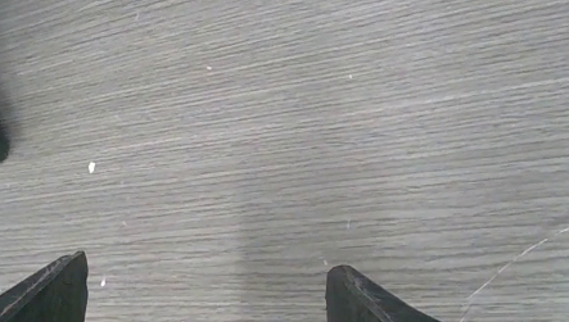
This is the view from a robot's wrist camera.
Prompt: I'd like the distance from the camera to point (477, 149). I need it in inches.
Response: 9.6 inches

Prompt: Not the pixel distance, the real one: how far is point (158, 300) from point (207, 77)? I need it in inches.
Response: 4.5 inches

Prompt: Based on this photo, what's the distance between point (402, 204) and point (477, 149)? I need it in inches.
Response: 1.5 inches

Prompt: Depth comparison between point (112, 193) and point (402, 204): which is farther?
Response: point (112, 193)

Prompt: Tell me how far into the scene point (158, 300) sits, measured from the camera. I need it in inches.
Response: 10.5 inches

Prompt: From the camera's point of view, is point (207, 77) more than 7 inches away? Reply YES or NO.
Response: YES

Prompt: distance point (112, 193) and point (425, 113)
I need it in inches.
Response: 6.2 inches

